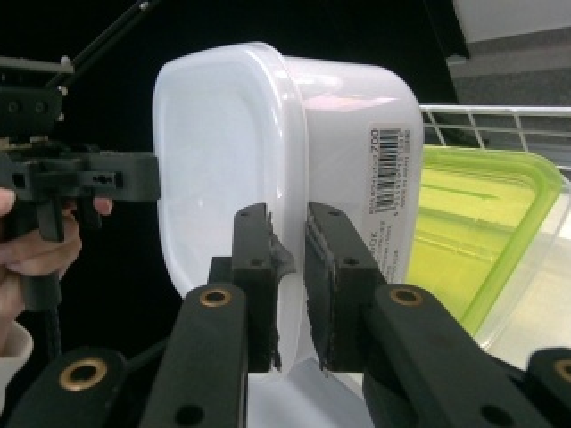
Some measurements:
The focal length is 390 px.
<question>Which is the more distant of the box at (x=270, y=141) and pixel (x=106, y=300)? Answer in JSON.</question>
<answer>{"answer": "pixel (x=106, y=300)"}</answer>
